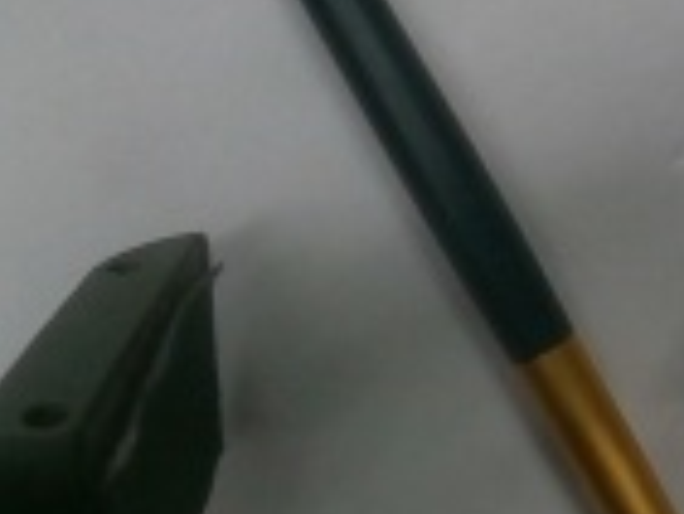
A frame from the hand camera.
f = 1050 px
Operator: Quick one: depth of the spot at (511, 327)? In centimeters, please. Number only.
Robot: 10.7
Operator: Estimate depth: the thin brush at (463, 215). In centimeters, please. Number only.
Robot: 10.6
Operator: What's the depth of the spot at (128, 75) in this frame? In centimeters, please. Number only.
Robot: 11.1
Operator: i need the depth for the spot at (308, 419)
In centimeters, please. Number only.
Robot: 11.5
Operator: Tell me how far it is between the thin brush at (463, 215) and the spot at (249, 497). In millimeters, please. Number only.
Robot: 39
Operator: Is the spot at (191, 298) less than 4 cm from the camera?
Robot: No.
